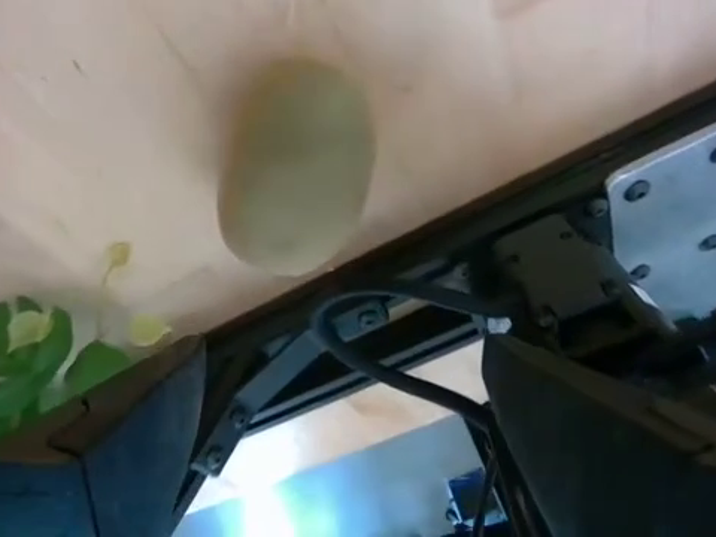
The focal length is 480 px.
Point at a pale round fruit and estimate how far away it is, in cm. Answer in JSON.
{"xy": [296, 181], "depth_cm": 14.7}
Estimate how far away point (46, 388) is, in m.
0.188
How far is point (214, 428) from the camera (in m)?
0.218
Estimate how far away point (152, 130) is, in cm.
16.8
